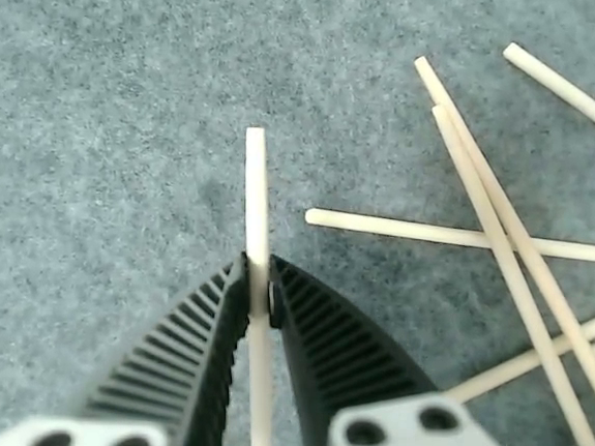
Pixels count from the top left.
The spot at 318,392 and the spot at 423,364: how much farther off is the second one? Report lengths in centimeters. Number only. Answer: 7.2
Give an estimate of the distance between the spot at 318,392 and the spot at 349,267. Report lengths in centimeters. Number only. Answer: 7.7
Quick check: how far is the spot at 552,47 from the spot at 423,364? Report lengths in centimeters. Number only. Answer: 12.2
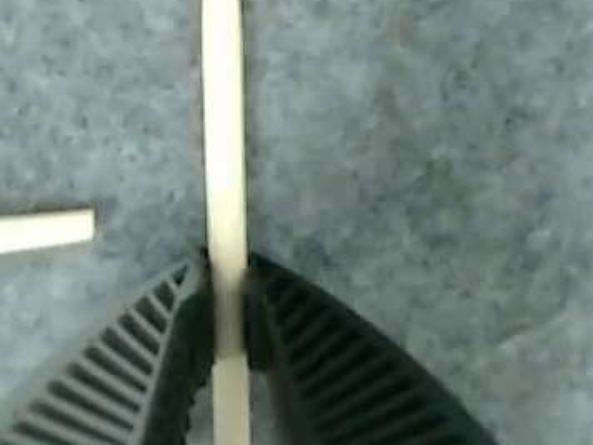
The spot at 447,405 and the spot at 448,165: how much farther off is the second one? Report lengths in centimeters. Number only. Answer: 4.1
Give an estimate of the distance between the spot at 448,165 and the spot at 7,357. Report lengths in centimeters. Number only. Answer: 8.3
Quick check: how far is the spot at 395,74 from the spot at 437,45? Report lengths in centimeters. Number only. Answer: 0.9
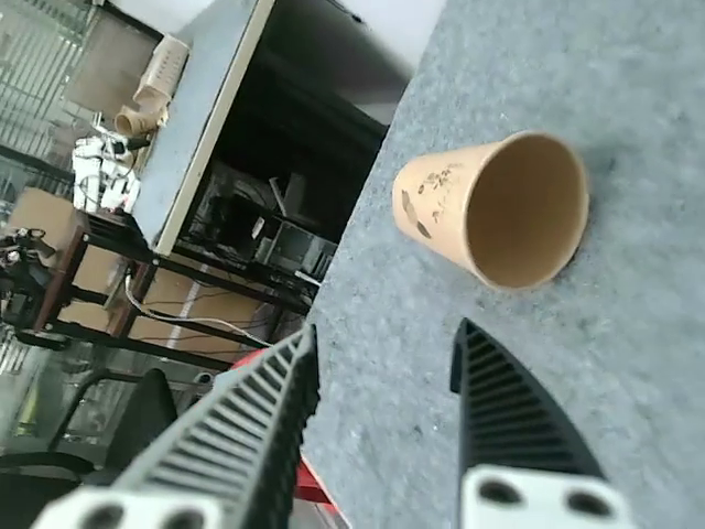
Give an estimate of the distance between the spot at 372,316 and the spot at 18,209. Report lengths in centimeters. Number only. Answer: 188.0
Quick check: how far is the spot at 270,262 from the spot at 257,412? Report lengths in centimeters. Number only. Answer: 179.4
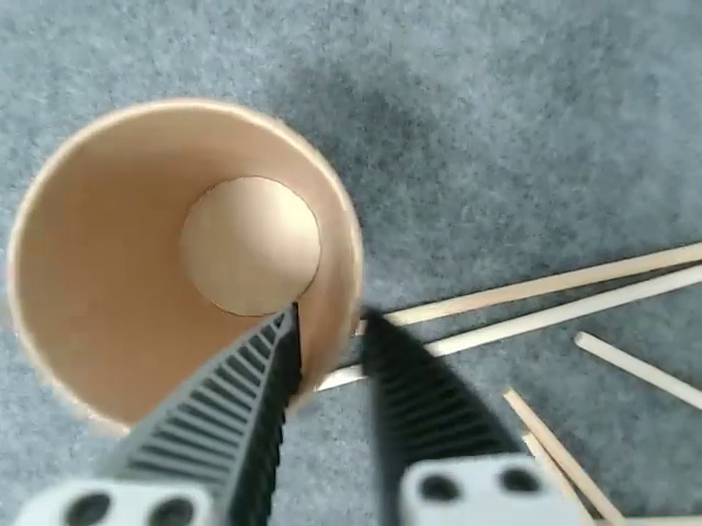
Give an estimate of the distance between the spot at 428,63 and the spot at 268,52. Report lengths in centimeters. Number only. Answer: 5.9
Quick check: how far is the spot at 563,174 from the spot at 634,460? Report lengths in centimeters. Number only. Answer: 11.3
